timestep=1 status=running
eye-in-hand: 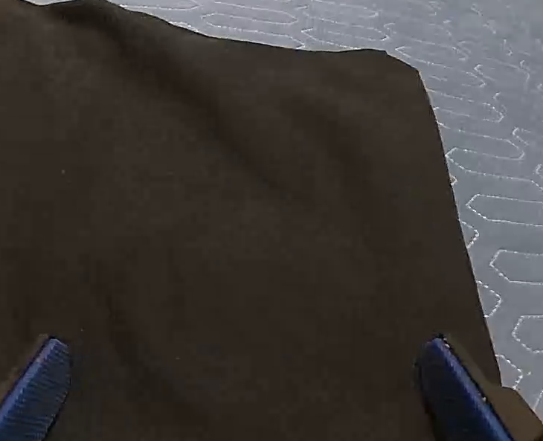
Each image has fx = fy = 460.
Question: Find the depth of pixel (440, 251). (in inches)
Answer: 7.0 inches

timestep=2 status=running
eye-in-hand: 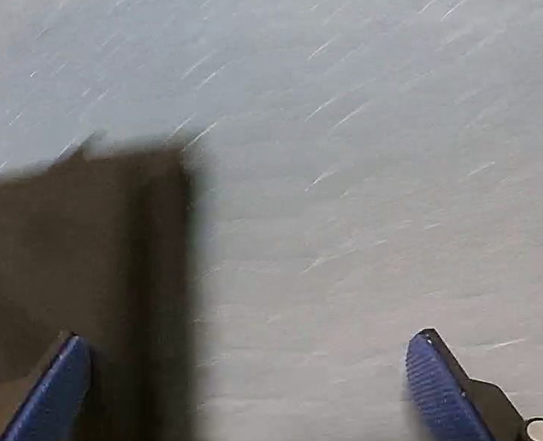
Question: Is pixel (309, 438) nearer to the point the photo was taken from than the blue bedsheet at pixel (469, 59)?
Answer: Yes

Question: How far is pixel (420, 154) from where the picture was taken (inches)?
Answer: 6.7 inches

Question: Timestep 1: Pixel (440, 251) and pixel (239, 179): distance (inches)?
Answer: 3.4 inches

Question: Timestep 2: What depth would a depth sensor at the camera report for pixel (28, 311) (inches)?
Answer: 6.8 inches

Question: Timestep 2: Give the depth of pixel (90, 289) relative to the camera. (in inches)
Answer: 6.7 inches

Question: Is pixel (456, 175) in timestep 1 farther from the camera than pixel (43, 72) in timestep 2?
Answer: No

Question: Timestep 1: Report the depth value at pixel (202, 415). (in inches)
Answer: 4.7 inches

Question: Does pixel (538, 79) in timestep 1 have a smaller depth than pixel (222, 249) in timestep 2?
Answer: No

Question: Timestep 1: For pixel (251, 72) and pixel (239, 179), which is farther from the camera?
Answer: Pixel (251, 72)

